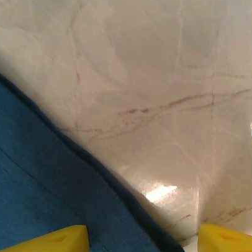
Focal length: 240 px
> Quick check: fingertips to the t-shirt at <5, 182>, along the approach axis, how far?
0.9cm
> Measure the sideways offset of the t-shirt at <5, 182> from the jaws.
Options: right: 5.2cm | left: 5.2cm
left: 5.2cm
